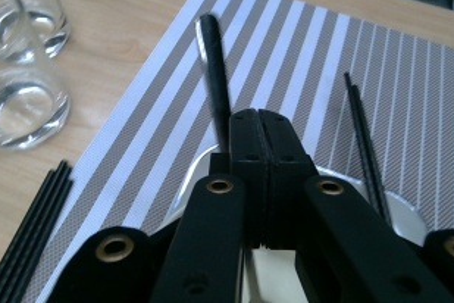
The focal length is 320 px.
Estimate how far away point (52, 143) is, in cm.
22.2
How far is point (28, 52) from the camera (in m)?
0.17
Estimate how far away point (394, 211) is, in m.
0.20
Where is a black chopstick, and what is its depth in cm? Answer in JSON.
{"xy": [9, 283], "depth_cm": 17.6}
